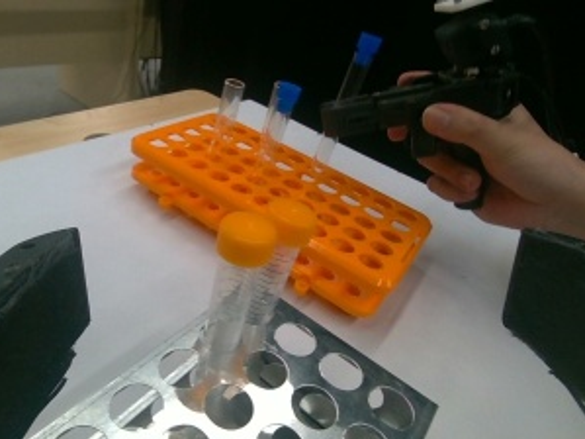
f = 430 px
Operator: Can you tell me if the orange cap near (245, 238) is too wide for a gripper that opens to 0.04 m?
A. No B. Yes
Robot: A
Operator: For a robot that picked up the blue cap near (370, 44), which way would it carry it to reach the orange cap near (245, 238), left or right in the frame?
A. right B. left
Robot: B
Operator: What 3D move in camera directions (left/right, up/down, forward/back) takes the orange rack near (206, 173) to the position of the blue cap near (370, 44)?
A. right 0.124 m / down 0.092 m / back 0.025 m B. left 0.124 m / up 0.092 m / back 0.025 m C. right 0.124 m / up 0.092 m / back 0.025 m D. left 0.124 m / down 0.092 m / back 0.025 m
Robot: C
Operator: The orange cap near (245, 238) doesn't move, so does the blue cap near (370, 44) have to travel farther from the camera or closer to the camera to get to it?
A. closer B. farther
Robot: A
